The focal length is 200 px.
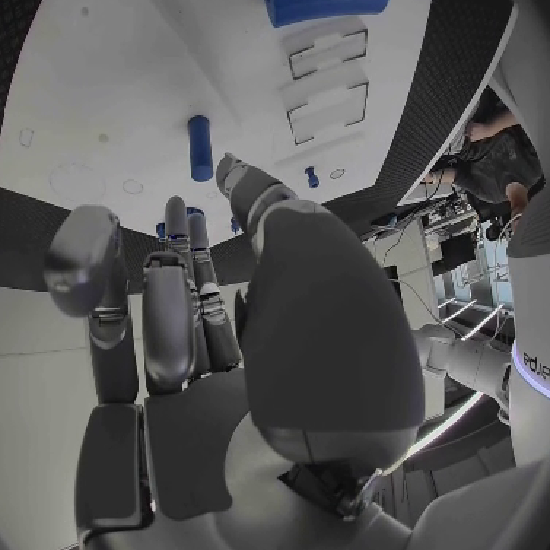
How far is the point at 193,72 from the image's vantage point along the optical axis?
9.1 centimetres

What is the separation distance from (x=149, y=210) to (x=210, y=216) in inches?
3.81

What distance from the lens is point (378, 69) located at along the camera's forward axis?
117 mm

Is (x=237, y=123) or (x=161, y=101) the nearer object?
(x=161, y=101)

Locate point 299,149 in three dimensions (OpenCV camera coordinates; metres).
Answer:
(0.030, -0.110, 0.198)

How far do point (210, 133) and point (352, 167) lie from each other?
20.4 cm

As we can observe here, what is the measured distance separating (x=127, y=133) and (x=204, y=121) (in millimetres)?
65

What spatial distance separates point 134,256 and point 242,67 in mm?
365

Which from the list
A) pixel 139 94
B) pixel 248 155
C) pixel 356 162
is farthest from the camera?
pixel 356 162

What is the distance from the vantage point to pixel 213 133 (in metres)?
0.146

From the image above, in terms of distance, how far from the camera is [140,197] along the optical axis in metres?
0.188

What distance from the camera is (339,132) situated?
183 millimetres

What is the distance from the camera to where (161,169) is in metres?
0.162

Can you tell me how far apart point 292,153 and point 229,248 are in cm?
31.2

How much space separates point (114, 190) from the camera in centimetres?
15.8

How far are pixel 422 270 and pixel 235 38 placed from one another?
5.419 ft

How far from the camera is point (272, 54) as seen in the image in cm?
9.6

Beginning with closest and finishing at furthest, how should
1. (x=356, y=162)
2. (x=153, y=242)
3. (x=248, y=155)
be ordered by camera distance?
(x=248, y=155), (x=356, y=162), (x=153, y=242)

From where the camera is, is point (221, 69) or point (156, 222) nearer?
point (221, 69)

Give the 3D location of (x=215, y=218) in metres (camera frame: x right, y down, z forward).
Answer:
(-0.096, -0.074, 0.301)

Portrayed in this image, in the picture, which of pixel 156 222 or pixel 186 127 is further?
pixel 156 222

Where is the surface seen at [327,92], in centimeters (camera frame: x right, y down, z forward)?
(4.4, -10.9, 12.1)

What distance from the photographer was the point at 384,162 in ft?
0.906
